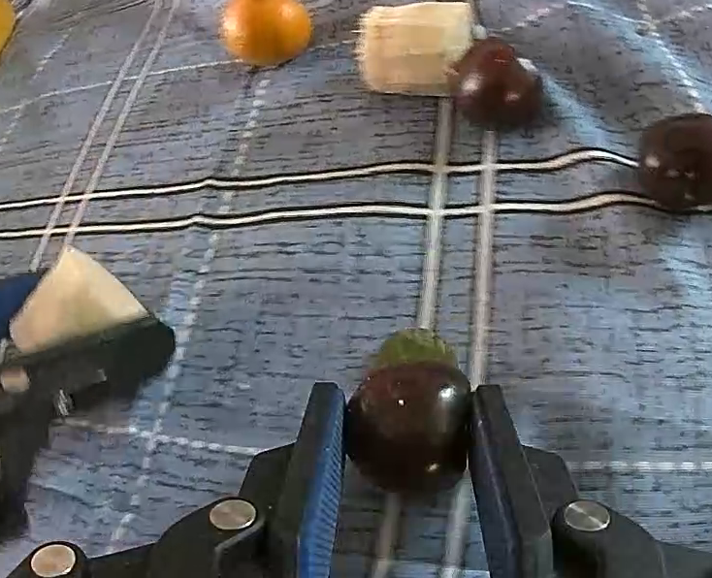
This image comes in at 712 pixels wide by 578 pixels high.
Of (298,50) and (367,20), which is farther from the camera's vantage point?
(298,50)

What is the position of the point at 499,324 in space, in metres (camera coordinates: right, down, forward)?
(0.036, 0.009, 0.148)

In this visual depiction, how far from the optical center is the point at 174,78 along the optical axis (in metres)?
0.247

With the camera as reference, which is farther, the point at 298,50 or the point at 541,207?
the point at 298,50

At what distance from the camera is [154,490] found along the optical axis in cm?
15.2

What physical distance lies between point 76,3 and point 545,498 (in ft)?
1.292

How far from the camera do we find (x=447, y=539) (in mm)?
125

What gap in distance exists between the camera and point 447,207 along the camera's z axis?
0.560ft

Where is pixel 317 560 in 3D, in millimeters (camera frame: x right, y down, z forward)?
(-6, 39, 79)

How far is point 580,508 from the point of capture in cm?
7.7

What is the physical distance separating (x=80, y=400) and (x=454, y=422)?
89 millimetres

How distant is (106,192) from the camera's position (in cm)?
22.2

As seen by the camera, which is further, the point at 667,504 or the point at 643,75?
the point at 643,75

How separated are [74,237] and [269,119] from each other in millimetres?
89

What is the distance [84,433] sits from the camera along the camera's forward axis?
168mm

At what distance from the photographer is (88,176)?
0.230 meters

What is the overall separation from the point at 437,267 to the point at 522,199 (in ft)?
0.104

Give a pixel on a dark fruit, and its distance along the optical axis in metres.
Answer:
[408,426], 0.114 metres
